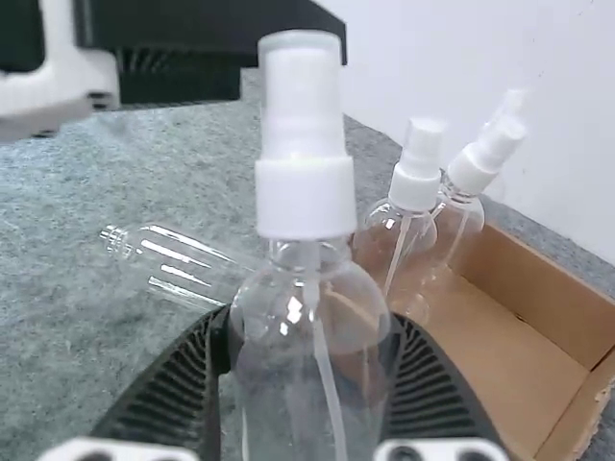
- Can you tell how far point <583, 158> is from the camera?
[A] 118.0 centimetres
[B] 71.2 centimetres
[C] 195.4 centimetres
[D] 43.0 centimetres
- [D]
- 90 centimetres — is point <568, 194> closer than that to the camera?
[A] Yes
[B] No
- [A]
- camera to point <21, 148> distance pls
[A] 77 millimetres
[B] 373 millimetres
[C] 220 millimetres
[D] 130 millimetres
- [B]
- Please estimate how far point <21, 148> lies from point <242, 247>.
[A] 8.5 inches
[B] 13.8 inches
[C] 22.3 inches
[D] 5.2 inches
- [A]
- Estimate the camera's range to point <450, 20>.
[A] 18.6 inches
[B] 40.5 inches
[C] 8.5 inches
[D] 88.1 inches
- [A]
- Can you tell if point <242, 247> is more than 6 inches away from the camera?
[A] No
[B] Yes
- [B]
